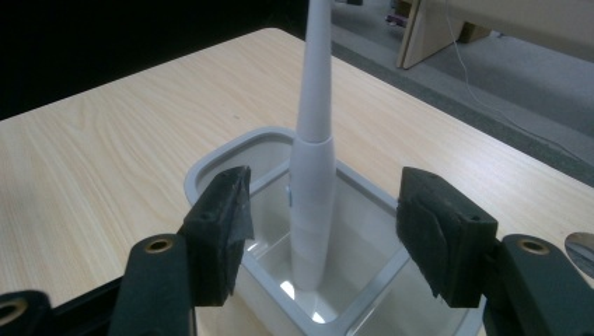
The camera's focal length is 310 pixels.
**Question:** From the camera, how far is pixel (425, 305)? Measure in centimetres. Round it.
**Answer:** Depth: 17 cm.

**Question:** Tell me: pixel (500, 76) or pixel (205, 311), which is nearer the camera?
**Answer:** Going with pixel (205, 311).

**Question:** For the log: distance between pixel (492, 314) and pixel (500, 76)? Measure in centimetres. Round it.
**Answer:** Roughly 200 cm in a straight line.

**Question:** From the camera's point of view, is pixel (299, 163) or pixel (422, 118) farther away?
**Answer:** Pixel (422, 118) is further away.

**Question:** Estimate the camera's range to pixel (492, 314). Measure in centimetres. Round it.
**Answer:** About 7 cm.

